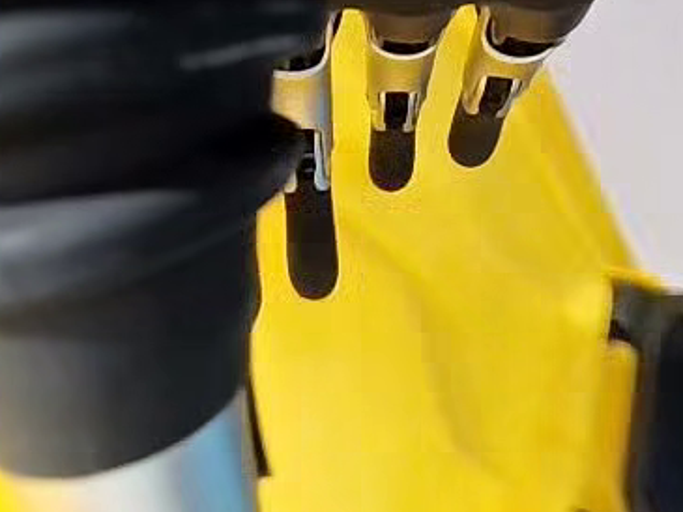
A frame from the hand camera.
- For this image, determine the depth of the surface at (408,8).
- ~7.9cm
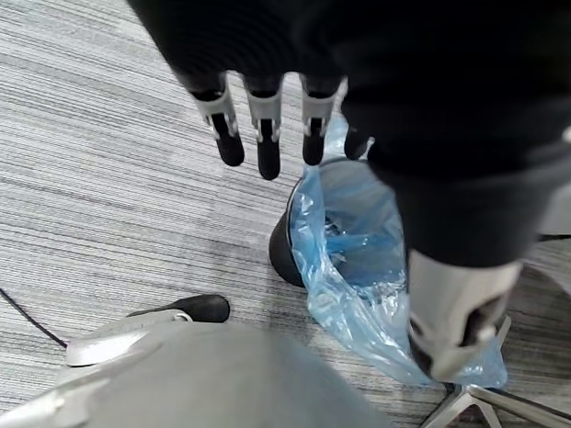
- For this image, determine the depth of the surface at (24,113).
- ~53.5cm
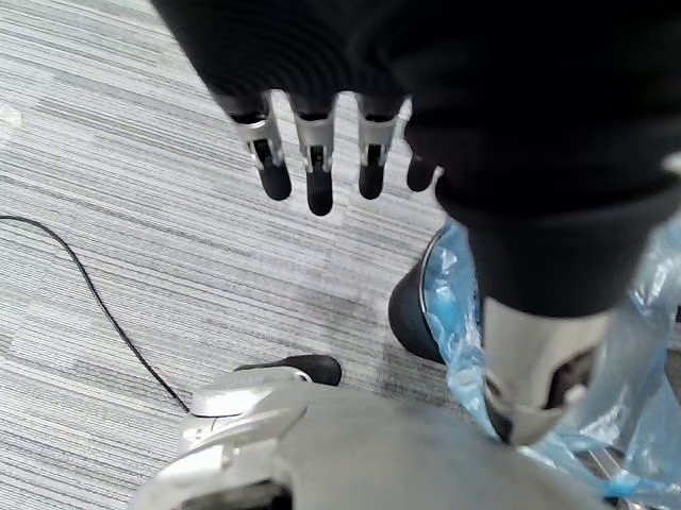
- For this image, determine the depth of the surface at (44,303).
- ~51.4cm
